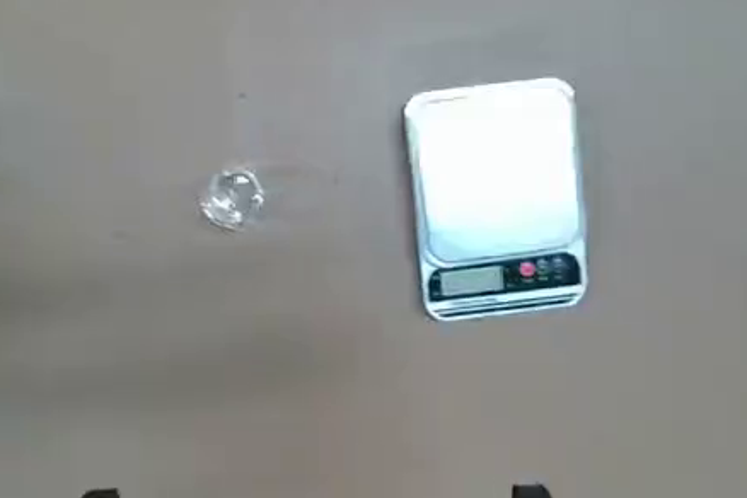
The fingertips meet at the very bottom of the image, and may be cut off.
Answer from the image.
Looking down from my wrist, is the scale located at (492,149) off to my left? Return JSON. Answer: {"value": false}
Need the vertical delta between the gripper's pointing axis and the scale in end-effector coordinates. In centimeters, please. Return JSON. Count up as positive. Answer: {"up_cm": 10.0}
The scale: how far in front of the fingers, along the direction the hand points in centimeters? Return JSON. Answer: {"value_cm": 41.9}
